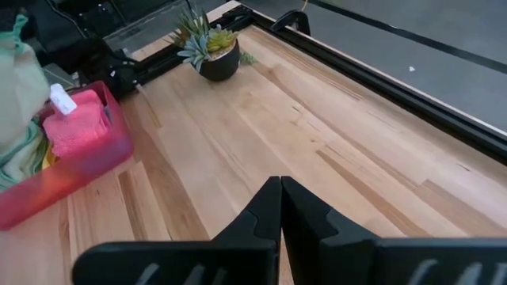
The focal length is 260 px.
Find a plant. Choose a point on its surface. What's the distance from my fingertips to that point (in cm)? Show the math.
Where the fingertips would meet: at (283, 187), depth ≈ 10.9 cm
Plant: at (194, 51), depth ≈ 44.8 cm
Forward = object depth − fingertip depth = 44.8 − 10.9 = 33.9 cm
Right of the fingertips ≈ -12.3 cm
Down from the fingertips ≈ -18.0 cm
Straight-line distance = √(forward² + right² + down²) = √(33.9² + (-12.3)² + (-18.0)²) = 40.3 cm
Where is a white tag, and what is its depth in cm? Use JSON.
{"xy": [66, 105], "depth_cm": 43.7}
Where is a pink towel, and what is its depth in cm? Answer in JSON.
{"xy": [76, 129], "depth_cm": 41.1}
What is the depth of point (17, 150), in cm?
41.3
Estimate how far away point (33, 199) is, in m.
0.396
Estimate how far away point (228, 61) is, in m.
0.485
